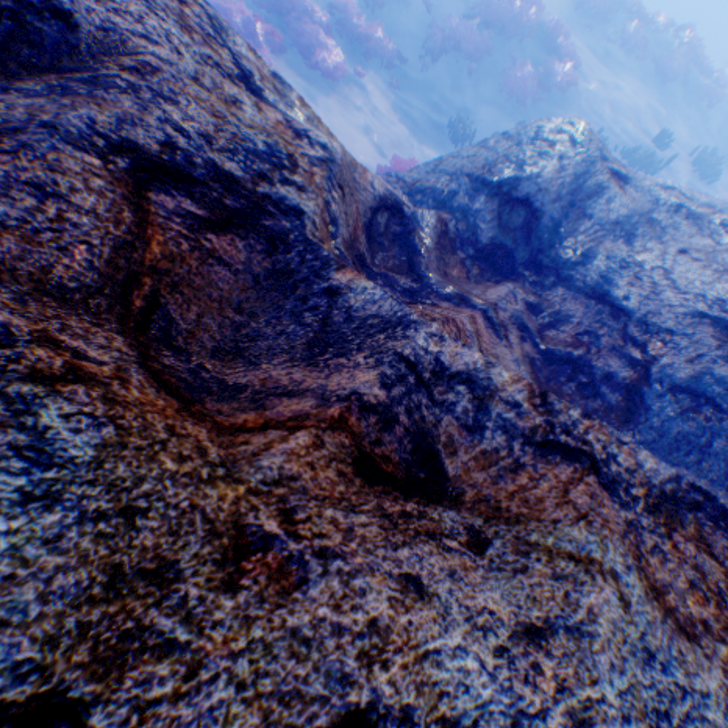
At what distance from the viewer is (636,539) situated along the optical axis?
189cm

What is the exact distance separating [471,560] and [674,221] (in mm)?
6415

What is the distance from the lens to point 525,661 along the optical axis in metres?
1.29

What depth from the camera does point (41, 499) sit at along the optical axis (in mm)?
1056

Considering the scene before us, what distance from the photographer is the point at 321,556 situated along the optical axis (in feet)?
4.25

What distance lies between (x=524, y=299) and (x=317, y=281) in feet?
10.0

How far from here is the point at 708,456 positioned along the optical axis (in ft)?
12.6

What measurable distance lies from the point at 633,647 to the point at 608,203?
18.4 ft

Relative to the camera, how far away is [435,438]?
2.14m

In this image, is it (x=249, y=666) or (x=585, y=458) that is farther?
(x=585, y=458)

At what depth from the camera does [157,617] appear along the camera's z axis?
3.56ft

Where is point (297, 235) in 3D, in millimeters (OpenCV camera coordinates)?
(-313, -637, 2459)

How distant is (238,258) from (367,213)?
1972 mm

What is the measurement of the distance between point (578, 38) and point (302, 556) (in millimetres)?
23184

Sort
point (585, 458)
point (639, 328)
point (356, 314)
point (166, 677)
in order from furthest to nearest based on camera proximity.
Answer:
point (639, 328)
point (356, 314)
point (585, 458)
point (166, 677)

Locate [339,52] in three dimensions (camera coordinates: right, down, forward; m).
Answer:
(-0.56, -7.83, 12.23)

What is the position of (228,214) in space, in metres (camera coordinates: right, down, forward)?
(-0.57, -0.65, 2.19)

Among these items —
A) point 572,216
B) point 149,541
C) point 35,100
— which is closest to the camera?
point 149,541

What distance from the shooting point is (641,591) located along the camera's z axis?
165cm

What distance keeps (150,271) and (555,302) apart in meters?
4.22

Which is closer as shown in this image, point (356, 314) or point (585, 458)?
point (585, 458)

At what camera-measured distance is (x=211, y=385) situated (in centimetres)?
191

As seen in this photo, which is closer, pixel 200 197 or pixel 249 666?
pixel 249 666
